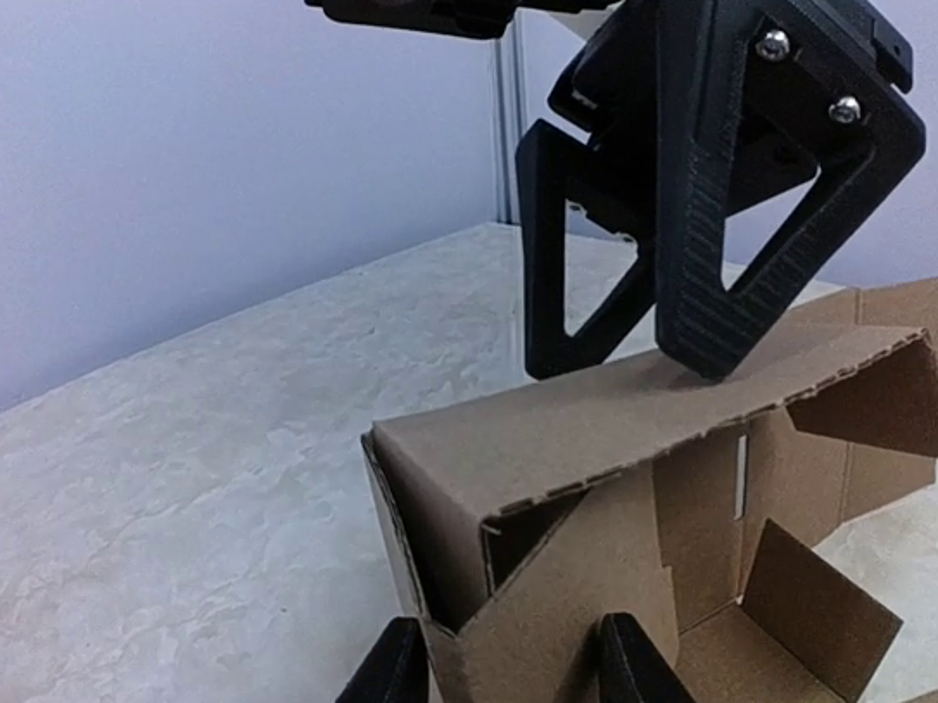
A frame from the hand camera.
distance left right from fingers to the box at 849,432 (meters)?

0.093 m right.

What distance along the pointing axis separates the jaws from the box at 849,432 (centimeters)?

5.7 cm.

